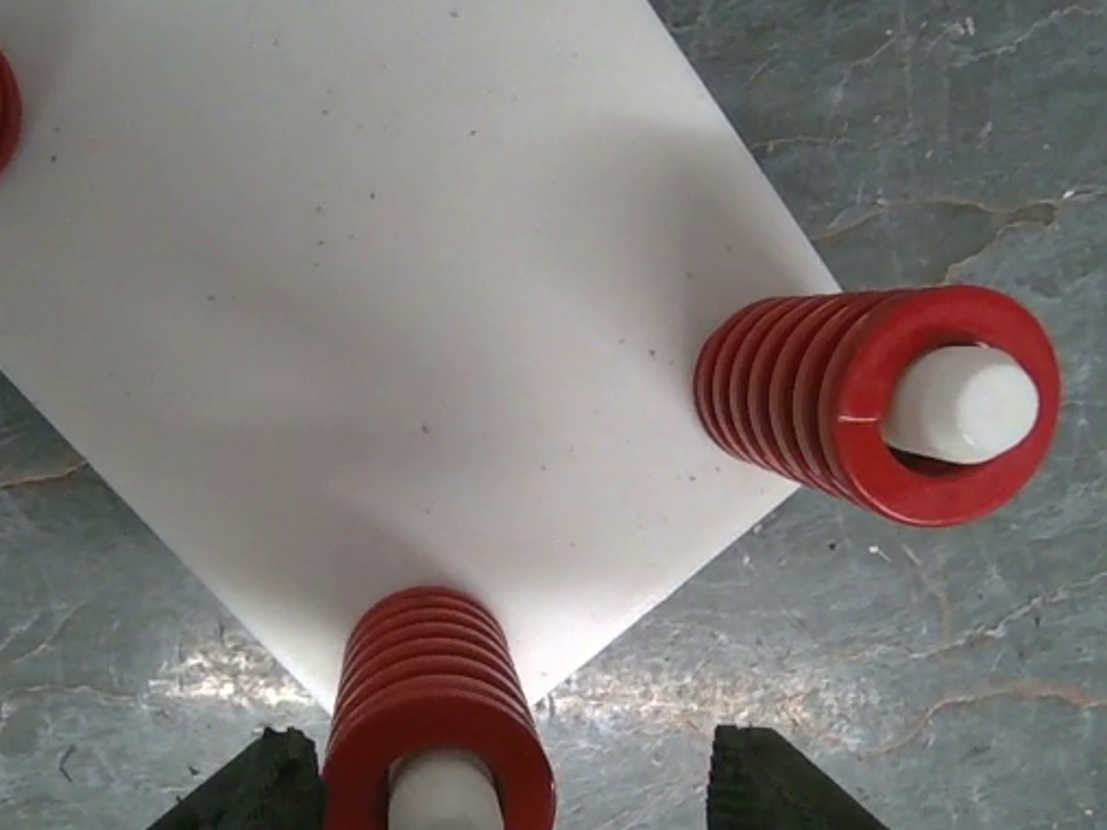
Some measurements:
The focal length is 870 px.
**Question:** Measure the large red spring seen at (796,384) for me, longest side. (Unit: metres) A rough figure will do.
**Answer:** 0.05 metres

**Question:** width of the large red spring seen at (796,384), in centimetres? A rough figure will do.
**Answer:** 3 centimetres

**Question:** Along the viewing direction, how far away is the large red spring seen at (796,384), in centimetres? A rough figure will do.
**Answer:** 12 centimetres

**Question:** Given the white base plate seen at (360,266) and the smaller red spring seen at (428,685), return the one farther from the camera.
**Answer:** the white base plate

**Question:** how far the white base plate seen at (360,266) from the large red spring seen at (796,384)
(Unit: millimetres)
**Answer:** 73 millimetres

